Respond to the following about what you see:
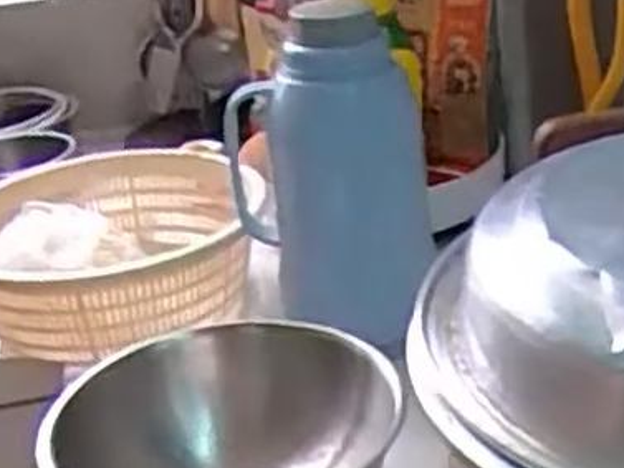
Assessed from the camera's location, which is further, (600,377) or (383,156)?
(383,156)

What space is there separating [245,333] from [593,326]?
453mm

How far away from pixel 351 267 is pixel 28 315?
0.291m

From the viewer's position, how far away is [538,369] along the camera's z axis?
379 mm

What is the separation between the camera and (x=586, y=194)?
44.9 centimetres

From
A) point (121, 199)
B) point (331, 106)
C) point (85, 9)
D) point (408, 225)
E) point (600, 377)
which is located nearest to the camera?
point (600, 377)

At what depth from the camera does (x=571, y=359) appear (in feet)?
1.196

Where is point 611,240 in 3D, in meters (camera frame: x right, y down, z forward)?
(0.114, 0.003, 0.411)

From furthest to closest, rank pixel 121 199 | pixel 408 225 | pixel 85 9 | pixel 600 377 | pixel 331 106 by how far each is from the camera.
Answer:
pixel 85 9 > pixel 121 199 > pixel 408 225 > pixel 331 106 > pixel 600 377

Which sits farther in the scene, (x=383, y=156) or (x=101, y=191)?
(x=101, y=191)

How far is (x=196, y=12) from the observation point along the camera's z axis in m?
1.385

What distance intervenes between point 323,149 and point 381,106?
2.89 inches

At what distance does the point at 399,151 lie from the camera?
89.3 centimetres

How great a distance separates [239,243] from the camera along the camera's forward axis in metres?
0.926

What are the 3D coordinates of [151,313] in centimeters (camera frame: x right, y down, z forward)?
(-13.2, 6.5, 92.3)

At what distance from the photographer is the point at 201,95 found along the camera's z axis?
4.654ft

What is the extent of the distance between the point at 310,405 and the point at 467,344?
321 mm

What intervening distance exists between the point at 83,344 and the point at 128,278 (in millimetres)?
70

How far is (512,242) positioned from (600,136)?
0.112 meters

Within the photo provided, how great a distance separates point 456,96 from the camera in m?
1.174

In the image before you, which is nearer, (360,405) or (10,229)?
(360,405)

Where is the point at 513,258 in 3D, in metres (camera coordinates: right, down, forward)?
(0.079, 0.010, 0.427)

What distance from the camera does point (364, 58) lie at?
0.818 m
